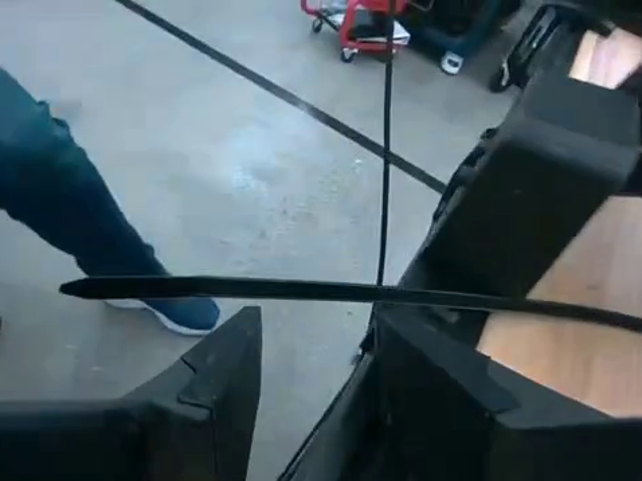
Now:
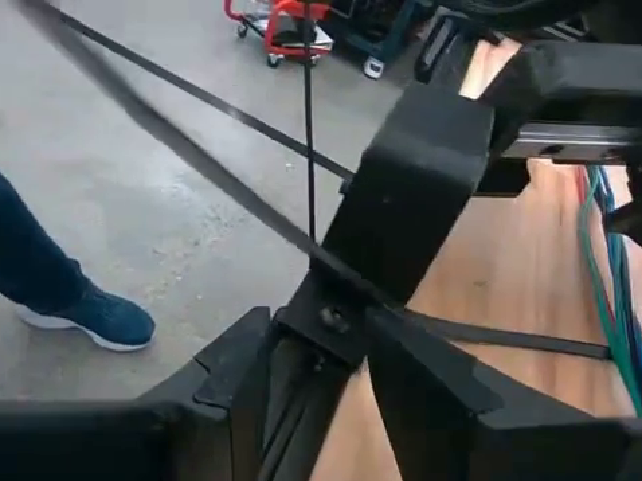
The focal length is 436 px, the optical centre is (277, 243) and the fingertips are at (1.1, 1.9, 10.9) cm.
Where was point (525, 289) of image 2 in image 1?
out of view
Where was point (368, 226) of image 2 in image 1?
[491, 218]
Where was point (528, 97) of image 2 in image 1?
out of view
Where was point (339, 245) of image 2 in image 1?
[456, 237]
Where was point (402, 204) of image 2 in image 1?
[533, 196]
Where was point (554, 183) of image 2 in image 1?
out of view
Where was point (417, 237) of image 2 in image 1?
[548, 229]
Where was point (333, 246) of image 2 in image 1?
[449, 238]
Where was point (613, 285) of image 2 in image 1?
out of view
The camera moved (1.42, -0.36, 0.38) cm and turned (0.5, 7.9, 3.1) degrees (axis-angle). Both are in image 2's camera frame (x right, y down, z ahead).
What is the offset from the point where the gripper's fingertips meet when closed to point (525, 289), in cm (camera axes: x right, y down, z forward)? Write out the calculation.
Match in image 1: out of view, so can't triangulate
Depth ≈ 15.9 cm
Right of the camera ≈ 9.2 cm
Down from the camera ≈ 1.7 cm
Offset = (right, down, depth) − fingertips = (9.2, 1.7, 15.9) − (1.1, 1.9, 10.9) = (8.1, -0.2, 5.0) cm
Would the fingertips close on that exact spot? no
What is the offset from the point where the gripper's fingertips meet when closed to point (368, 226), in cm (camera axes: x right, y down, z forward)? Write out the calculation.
Match in image 1: (491, 218)
Lens distortion: small
Without the rotation = (491, 218) rotated by (-0.5, -7.9, -3.1) degrees = (419, 214)
Parallax in x = 419 − 368 = 51 px
Pixels from centre = 419 − 277 = 142 px
Depth = (focal length × move right − pixels from centre × move ahead) ÷ parallax = (436 × 1.42 − 142 × 0.38) ÷ 51 = (619.12 − 53.96) ÷ 51 = 565.16 ÷ 51 = 11.1 cm
Right of the camera = (x − centre x) × depth ÷ focal length = (368 − 277) × 11.1 ÷ 436 = 2.3 cm
Down from the camera = (y − centre y) × depth ÷ focal length = (226 − 243) × 11.1 ÷ 436 = -0.4 cm
Offset = (right, down, depth) − fingertips = (2.3, -0.4, 11.1) − (1.1, 1.9, 10.9) = (1.2, -2.3, 0.2) cm
Would the fingertips close on that exact spot? no
